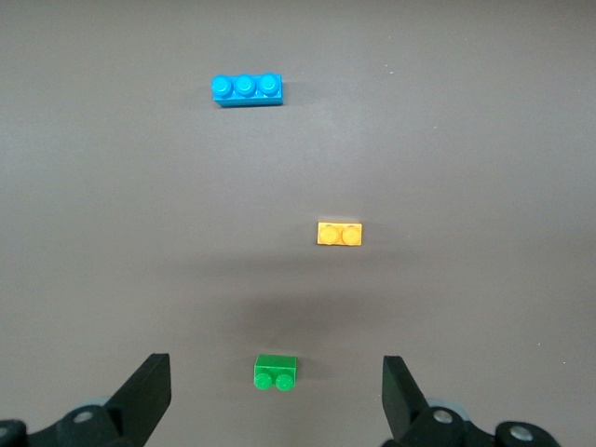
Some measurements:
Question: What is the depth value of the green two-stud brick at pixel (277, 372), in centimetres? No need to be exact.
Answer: Close to 55 cm.

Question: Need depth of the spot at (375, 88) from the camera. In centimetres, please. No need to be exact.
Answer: About 52 cm.

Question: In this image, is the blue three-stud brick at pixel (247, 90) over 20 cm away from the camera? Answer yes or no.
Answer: Yes.

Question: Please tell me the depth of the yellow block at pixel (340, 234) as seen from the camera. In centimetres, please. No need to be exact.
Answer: The depth is 51 cm.

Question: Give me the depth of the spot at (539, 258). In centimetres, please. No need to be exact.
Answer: Estimated at 55 cm.

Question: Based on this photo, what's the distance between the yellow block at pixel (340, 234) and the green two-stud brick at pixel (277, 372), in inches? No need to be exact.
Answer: Just about 9 in.

